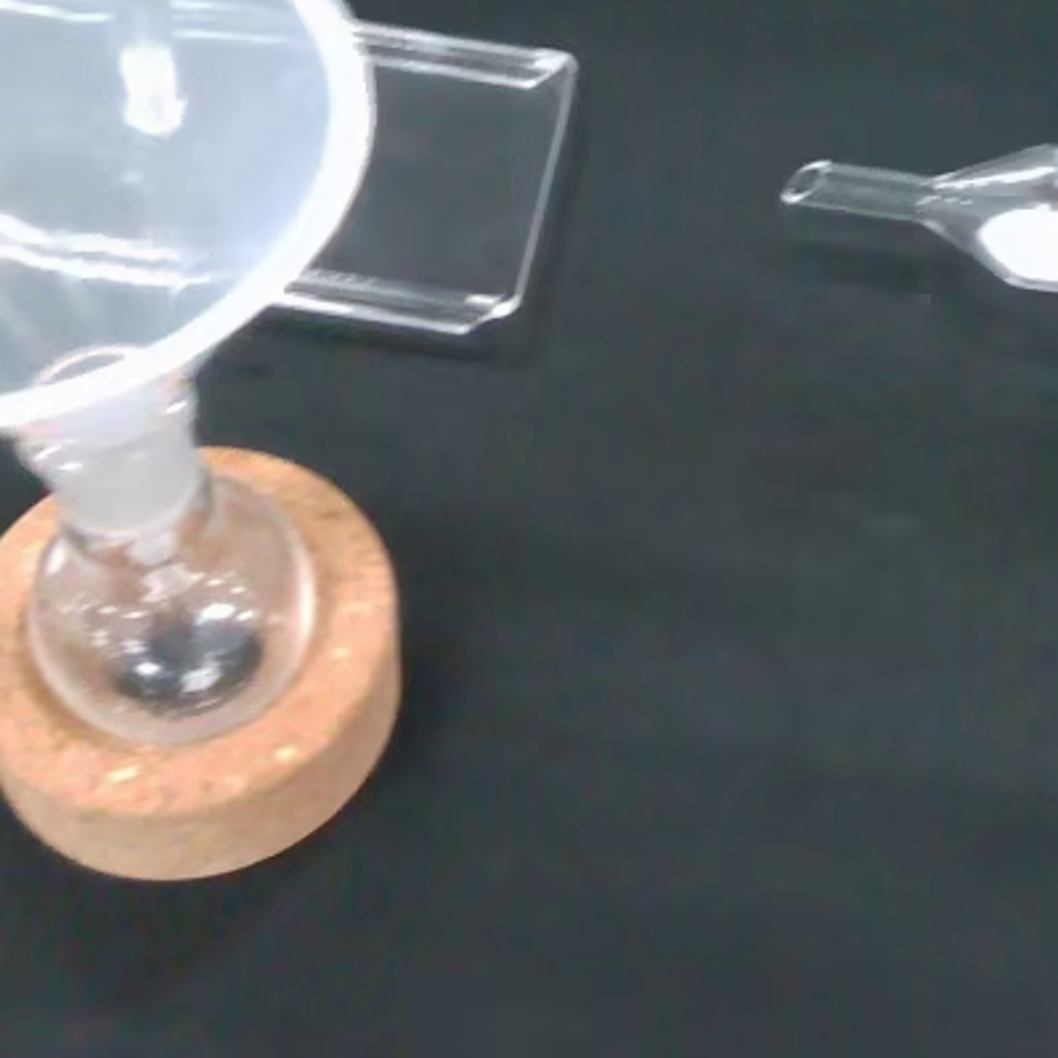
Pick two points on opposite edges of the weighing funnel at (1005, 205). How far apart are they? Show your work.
Physical size ≈ 3.0 cm
Opposite edges: (996, 275), (1013, 154)
Apparent size = √((1013 − 996)² + (275 − 154)²) = 122 px
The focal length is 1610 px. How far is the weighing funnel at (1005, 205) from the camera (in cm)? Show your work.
Depth = focal length × physical size ÷ apparent size = 1610 × 3.0 ÷ 122 = 39.6 cm
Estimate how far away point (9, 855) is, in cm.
30.6
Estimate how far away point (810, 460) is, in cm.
37.3
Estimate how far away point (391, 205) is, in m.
0.41
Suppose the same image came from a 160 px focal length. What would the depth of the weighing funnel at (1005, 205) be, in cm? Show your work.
Depth = focal length × physical size ÷ apparent size = 160 × 3.0 ÷ 122 = 3.9 cm
